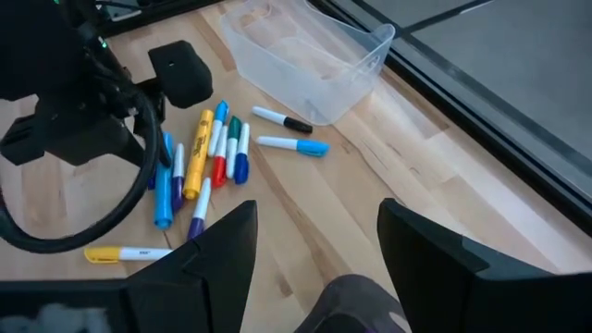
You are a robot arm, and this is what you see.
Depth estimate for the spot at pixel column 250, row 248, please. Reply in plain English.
4 inches, roughly.
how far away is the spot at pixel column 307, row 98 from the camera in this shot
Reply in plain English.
14 inches, roughly.
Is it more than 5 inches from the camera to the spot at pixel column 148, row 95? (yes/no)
Yes
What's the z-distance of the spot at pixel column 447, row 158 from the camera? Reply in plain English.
14 inches or so.
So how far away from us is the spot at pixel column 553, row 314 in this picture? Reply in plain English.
Depth: 2 inches.
